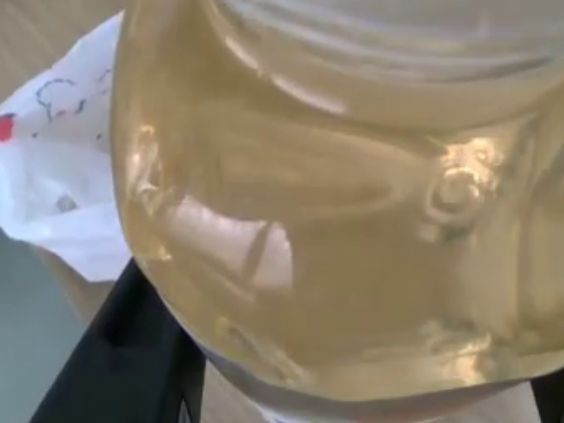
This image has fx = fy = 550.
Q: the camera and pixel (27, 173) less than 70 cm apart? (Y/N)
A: Y
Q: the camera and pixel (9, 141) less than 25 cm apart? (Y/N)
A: N
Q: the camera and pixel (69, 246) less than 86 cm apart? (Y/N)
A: Y
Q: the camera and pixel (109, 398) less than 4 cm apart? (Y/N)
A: N
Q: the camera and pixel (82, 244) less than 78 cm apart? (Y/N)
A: Y
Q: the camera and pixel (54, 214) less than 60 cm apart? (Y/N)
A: Y
